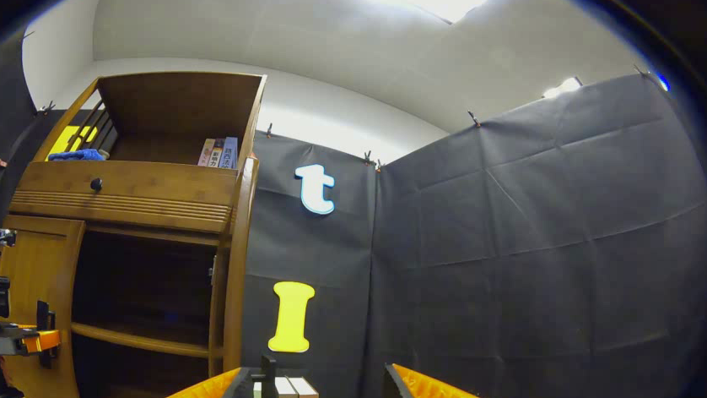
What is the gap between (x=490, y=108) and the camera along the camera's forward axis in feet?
8.03

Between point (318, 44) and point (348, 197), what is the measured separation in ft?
5.09

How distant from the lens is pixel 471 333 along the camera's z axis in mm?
726

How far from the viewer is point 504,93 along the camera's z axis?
2.20 m

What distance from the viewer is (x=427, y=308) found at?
0.91 metres

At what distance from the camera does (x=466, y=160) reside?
42.57 inches

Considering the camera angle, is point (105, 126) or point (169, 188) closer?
point (169, 188)

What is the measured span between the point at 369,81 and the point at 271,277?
2112 millimetres

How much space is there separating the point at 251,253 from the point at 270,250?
81mm

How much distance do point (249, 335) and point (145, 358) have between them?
45.5cm

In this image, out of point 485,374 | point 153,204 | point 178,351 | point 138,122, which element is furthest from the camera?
point 138,122

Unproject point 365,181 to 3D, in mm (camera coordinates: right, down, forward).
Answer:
(70, -113, 1508)

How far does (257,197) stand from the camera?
112.3 centimetres

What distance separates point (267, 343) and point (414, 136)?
91.03 inches

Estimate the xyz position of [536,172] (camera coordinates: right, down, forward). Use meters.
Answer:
(0.637, -0.136, 0.792)

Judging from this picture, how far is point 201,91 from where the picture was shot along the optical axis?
0.72 meters

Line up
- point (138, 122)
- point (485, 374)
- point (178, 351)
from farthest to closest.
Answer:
point (138, 122) → point (485, 374) → point (178, 351)

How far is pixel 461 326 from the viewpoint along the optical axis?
0.77 metres

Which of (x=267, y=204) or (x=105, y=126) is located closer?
(x=105, y=126)

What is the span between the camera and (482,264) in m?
0.83

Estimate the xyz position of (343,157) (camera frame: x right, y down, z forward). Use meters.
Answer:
(-0.050, -0.267, 1.524)

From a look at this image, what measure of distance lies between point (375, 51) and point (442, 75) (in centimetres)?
64.1

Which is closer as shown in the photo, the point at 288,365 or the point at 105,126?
the point at 105,126
